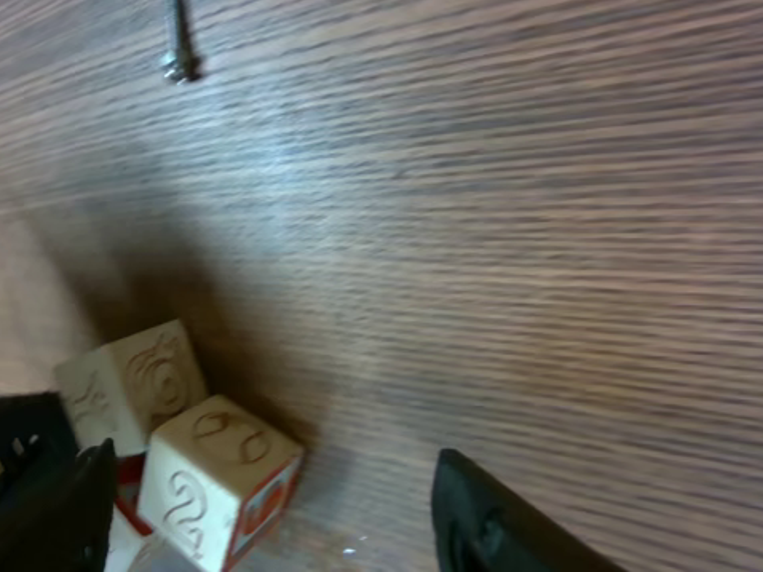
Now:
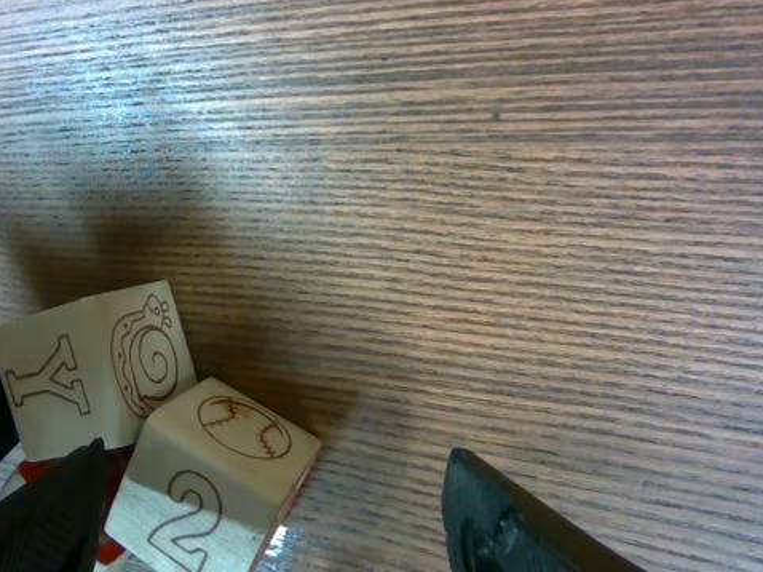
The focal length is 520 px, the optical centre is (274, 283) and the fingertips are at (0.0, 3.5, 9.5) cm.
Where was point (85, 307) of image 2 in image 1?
[107, 351]
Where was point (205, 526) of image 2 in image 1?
[197, 513]
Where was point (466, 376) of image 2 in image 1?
[405, 395]
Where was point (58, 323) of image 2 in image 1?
[93, 362]
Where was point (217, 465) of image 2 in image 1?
[200, 469]
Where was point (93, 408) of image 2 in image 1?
[119, 425]
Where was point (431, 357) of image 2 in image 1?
[376, 378]
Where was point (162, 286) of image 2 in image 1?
[174, 324]
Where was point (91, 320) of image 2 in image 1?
[112, 360]
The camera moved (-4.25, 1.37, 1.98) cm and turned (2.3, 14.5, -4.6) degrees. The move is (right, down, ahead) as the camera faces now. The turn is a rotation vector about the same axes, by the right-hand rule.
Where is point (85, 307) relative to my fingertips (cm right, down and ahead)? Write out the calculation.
Match in image 1: (107, 351)
Lens distortion: small
With the camera's turn undone = (107, 351) rotated by (-2.3, -14.5, 4.6) degrees = (-63, 361)
Disparity in x = -63 − 85 = -148 px
Pixels from centre = -63 − 274 = -337 px
Depth = (focal length × move right − pixels from centre × move ahead) / disparity = (520 × (-4.25) − (-337) × 1.98) / (-148) = (-2210 − (-667.26)) / (-148) = -1542.74 / (-148) = 10.4 cm
Right of the camera = (x − centre x) × depth / focal length = (85 − 274) × 10.4 / 520 = -3.8 cm
Down from the camera = (y − centre y) × depth / focal length = (307 − 283) × 10.4 / 520 = 0.5 cm
Offset = (right, down, depth) − fingertips = (-3.8, 0.5, 10.4) − (0.0, 3.5, 9.5) = (-3.8, -3.0, 0.9) cm
Would the fingertips close on that exact spot? no
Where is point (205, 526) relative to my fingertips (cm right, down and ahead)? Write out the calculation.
Match in image 1: (197, 513)
Lens distortion: small
With the camera's turn undone = (197, 513) rotated by (-2.3, -14.5, 4.6) degrees = (29, 545)
Disparity in x = 29 − 205 = -176 px
Pixels from centre = 29 − 274 = -245 px
Depth = (focal length × move right − pixels from centre × move ahead) / disparity = (520 × (-4.25) − (-245) × 1.98) / (-176) = (-2210 − (-485.1)) / (-176) = -1724.9 / (-176) = 9.8 cm
Right of the camera = (x − centre x) × depth / focal length = (205 − 274) × 9.8 / 520 = -1.3 cm
Down from the camera = (y − centre y) × depth / focal length = (526 − 283) × 9.8 / 520 = 4.6 cm
Offset = (right, down, depth) − fingertips = (-1.3, 4.6, 9.8) − (0.0, 3.5, 9.5) = (-1.3, 1.1, 0.3) cm
Would the fingertips close on that exact spot? maybe
